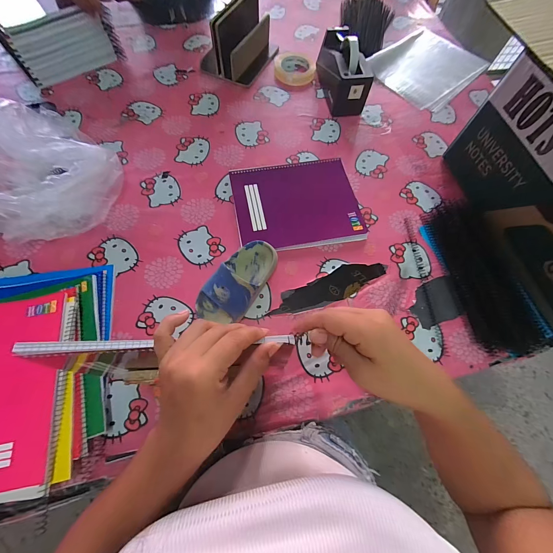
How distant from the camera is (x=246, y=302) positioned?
0.445m

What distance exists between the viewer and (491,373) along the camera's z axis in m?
1.251

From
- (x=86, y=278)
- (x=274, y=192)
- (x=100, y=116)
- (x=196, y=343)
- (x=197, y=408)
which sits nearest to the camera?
(x=197, y=408)

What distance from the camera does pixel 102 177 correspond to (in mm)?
498

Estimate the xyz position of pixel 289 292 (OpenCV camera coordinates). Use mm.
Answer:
(23, 29, 489)

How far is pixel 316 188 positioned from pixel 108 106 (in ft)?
1.778

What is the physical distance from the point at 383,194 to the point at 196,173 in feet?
1.342

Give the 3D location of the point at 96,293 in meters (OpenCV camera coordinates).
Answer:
(-0.304, 0.029, 0.455)

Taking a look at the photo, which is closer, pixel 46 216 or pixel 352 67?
pixel 46 216

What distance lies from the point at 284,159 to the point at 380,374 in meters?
0.531

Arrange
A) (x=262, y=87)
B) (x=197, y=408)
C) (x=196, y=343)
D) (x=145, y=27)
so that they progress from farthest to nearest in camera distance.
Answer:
(x=145, y=27) → (x=262, y=87) → (x=196, y=343) → (x=197, y=408)

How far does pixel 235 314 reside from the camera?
0.441 meters

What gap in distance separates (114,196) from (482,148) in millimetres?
732

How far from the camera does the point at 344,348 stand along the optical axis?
9.10 inches

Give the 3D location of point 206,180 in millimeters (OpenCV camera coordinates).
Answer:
(-150, -206, 579)

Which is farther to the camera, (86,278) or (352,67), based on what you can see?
(352,67)

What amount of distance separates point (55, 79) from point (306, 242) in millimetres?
754

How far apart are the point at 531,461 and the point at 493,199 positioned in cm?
136.2

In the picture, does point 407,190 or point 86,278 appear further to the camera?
point 407,190

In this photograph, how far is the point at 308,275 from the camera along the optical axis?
0.502 metres

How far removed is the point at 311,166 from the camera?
1.941 feet

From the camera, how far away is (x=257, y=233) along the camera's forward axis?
0.521 m

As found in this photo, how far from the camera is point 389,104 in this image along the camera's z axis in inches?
27.71
